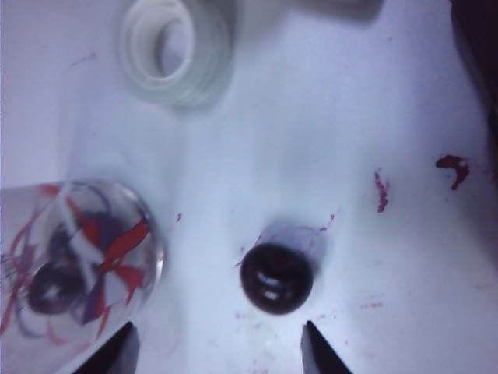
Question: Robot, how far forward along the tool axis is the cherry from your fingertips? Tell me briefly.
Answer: Roughly 0.031 metres ahead of the tips.

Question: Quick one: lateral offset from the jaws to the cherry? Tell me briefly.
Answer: Best guess: 0.016 metres to the right.

